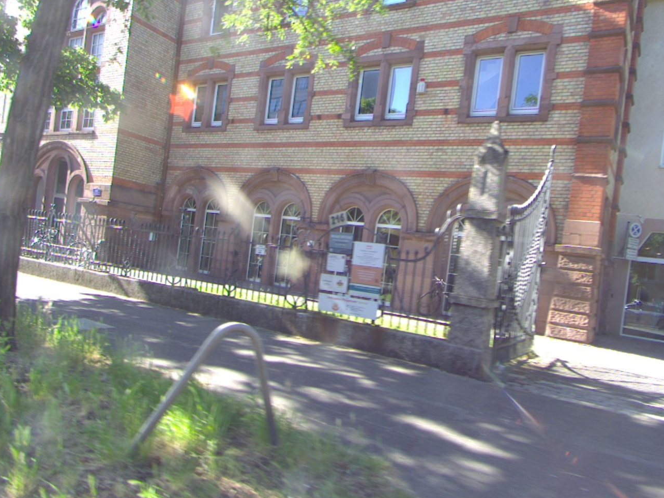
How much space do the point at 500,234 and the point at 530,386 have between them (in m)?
1.83

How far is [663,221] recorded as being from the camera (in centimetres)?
1444

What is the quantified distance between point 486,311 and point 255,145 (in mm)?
12123

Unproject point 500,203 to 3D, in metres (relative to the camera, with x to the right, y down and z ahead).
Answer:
(2.12, -0.55, 6.36)

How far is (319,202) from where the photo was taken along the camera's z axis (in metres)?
15.2

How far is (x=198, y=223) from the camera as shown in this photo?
1820 cm

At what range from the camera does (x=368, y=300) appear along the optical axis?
7.18 m

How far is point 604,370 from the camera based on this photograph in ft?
26.3

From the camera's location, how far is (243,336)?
747 centimetres

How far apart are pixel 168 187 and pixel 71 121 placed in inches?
177

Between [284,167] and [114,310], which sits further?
[284,167]

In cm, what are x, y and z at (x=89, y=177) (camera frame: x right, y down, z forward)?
(-841, -239, 1817)

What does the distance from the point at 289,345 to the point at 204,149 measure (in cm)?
1246

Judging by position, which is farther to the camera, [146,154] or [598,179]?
[146,154]

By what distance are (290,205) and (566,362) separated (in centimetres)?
1001

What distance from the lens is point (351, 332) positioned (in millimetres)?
7243

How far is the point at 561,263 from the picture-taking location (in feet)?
36.5

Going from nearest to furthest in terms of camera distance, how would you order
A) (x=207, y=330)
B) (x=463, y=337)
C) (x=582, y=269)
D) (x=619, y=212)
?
(x=463, y=337)
(x=207, y=330)
(x=582, y=269)
(x=619, y=212)

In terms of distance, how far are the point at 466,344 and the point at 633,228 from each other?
11.1m

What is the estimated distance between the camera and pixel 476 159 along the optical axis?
21.1 ft

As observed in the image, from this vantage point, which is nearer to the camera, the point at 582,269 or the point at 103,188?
the point at 582,269

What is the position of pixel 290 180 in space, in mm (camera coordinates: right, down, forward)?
(-1272, -2021, 15864)

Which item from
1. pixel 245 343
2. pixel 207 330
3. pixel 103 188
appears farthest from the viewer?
pixel 103 188
